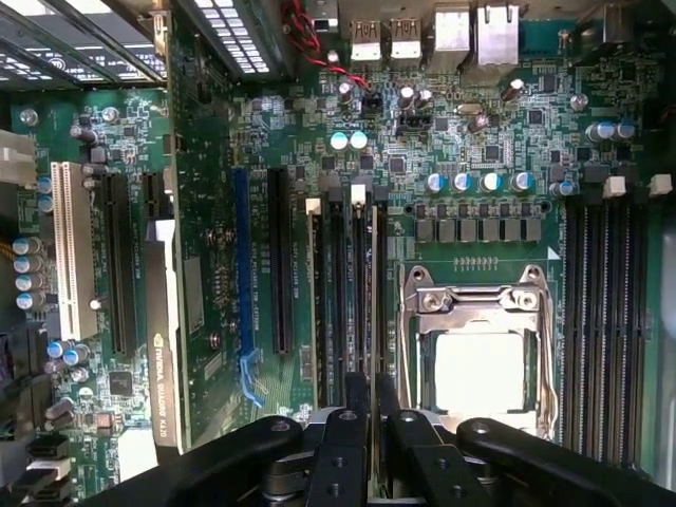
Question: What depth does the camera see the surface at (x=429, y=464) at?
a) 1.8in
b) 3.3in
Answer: b) 3.3in

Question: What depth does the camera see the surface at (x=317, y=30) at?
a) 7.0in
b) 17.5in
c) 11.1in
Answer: a) 7.0in

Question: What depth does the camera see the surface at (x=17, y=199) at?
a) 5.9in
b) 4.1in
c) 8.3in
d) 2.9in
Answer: c) 8.3in

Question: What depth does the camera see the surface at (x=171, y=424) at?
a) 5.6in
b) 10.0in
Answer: a) 5.6in

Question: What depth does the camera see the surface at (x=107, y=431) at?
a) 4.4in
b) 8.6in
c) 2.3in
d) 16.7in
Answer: b) 8.6in

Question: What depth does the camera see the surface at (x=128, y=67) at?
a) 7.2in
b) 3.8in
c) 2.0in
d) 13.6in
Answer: a) 7.2in

